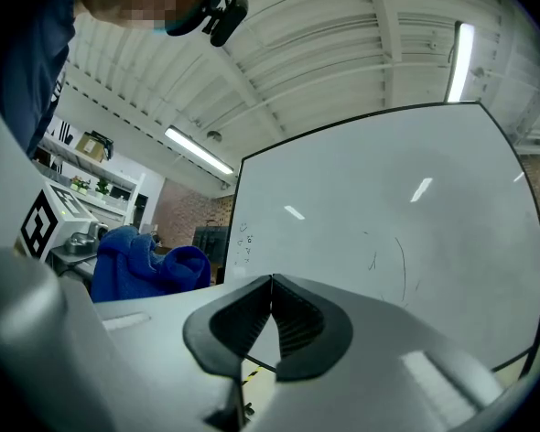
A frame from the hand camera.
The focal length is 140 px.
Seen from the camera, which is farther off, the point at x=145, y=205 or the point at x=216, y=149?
Probably the point at x=145, y=205.

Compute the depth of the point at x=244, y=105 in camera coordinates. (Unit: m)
Approximately 1.39m.

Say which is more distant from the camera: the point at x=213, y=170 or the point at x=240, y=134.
Farther: the point at x=213, y=170

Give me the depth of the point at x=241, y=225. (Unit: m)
Maybe 0.53m.

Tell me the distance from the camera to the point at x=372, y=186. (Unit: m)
0.32m, roughly.

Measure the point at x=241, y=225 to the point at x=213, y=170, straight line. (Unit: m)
approx 2.61m

